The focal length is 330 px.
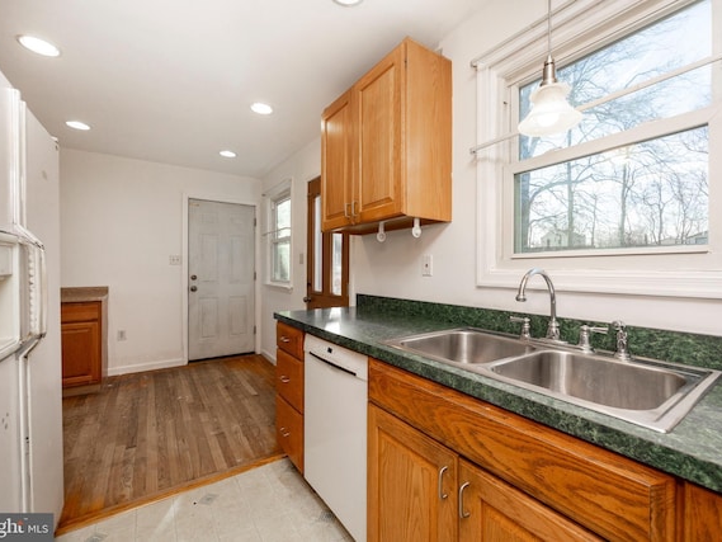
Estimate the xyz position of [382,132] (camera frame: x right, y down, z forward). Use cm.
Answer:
(11, -69, 163)

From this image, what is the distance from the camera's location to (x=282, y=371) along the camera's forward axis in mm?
1937

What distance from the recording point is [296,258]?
3.42m

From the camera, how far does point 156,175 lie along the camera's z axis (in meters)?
3.83

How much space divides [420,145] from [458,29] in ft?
2.19

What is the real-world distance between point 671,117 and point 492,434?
1.15 m

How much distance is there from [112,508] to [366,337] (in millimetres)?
1535

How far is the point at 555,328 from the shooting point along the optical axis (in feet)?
3.81

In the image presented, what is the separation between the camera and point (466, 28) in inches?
63.6

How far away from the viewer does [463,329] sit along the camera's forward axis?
4.87 feet

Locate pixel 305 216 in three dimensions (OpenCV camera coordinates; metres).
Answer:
(-0.54, -0.54, 3.25)

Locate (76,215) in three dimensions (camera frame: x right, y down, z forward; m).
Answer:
(-2.91, -0.57, 3.46)

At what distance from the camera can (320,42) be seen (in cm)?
176

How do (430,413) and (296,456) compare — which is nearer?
(430,413)

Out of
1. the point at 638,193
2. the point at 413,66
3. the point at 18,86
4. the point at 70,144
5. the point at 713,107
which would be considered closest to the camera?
the point at 713,107

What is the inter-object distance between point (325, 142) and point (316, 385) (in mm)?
1485

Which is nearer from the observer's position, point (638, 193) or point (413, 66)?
point (638, 193)

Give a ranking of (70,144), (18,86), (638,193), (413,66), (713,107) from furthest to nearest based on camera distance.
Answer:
(70,144), (18,86), (413,66), (638,193), (713,107)

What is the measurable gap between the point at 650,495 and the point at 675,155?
3.43 feet

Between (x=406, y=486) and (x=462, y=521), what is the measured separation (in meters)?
0.22

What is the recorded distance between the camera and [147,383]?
132 inches

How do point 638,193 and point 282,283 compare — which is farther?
point 282,283

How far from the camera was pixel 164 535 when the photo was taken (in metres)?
1.46
